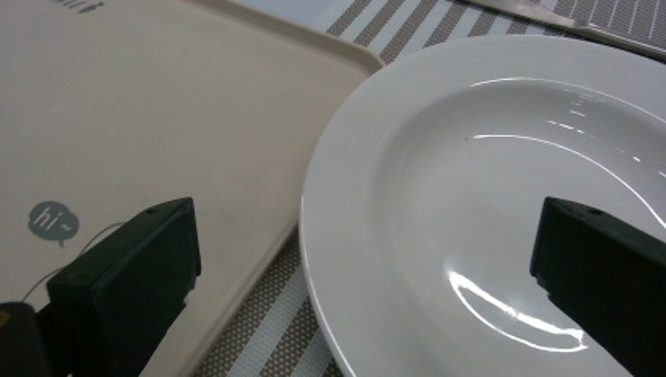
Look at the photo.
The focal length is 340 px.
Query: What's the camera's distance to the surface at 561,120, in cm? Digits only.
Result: 18.1
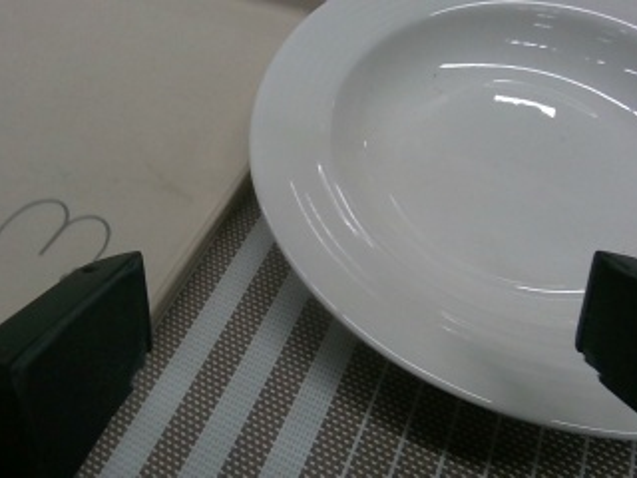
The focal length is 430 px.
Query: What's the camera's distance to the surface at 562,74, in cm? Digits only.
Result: 20.2
